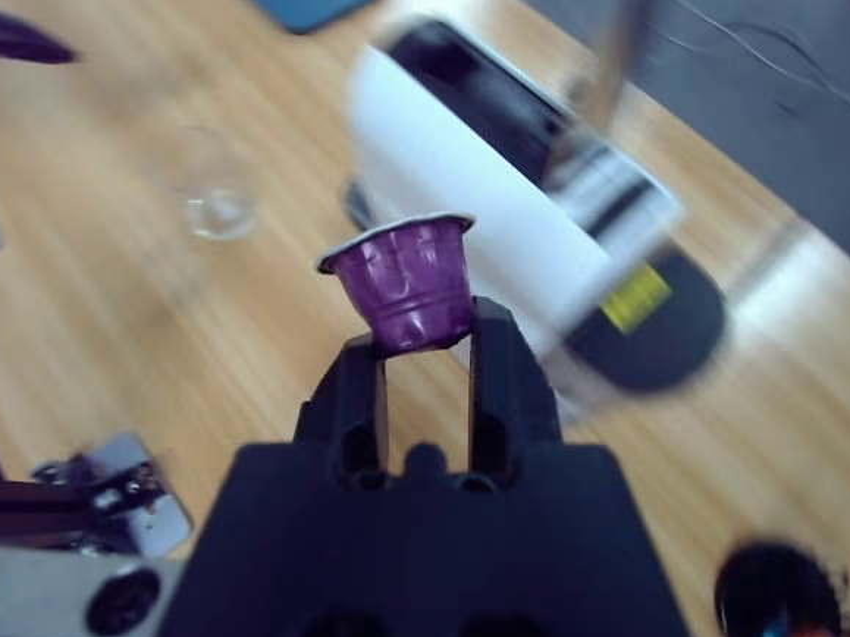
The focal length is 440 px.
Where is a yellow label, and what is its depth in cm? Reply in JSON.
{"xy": [634, 301], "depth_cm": 26.3}
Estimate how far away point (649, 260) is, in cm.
27.2
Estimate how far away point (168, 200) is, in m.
0.470
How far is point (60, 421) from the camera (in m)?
0.388
